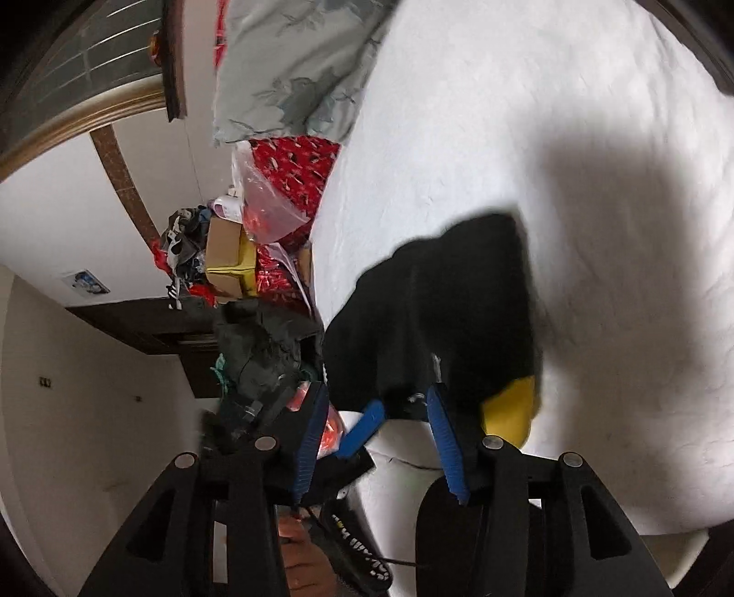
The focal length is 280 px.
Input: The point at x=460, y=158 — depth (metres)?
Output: 0.17 metres
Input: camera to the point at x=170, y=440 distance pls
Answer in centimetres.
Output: 289 centimetres
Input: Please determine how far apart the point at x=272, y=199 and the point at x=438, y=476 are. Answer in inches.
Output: 30 inches
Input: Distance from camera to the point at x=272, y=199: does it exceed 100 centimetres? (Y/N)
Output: N
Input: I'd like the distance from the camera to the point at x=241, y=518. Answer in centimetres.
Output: 5 centimetres
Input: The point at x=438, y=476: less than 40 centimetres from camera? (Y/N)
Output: Y
